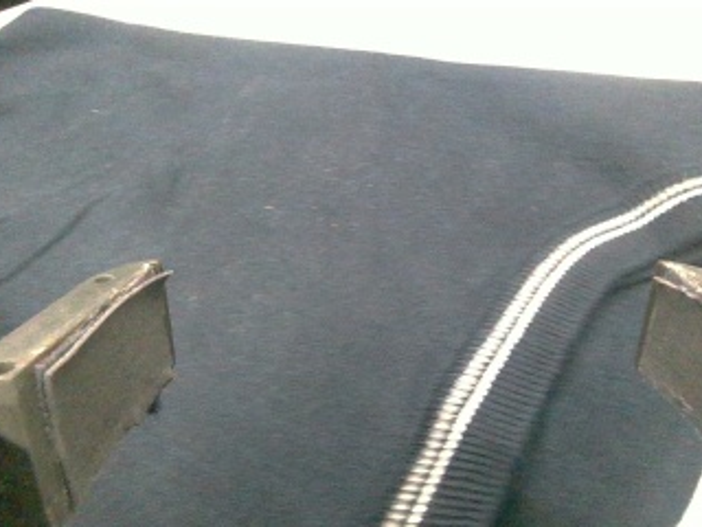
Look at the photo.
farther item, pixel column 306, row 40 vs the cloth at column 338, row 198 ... Pixel column 306, row 40
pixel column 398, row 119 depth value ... 0.242 m
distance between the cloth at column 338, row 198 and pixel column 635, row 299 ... 0.118 m
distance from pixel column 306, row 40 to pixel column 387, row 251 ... 0.249 m
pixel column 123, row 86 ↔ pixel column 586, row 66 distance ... 0.293 m
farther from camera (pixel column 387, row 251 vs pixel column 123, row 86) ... Pixel column 123, row 86
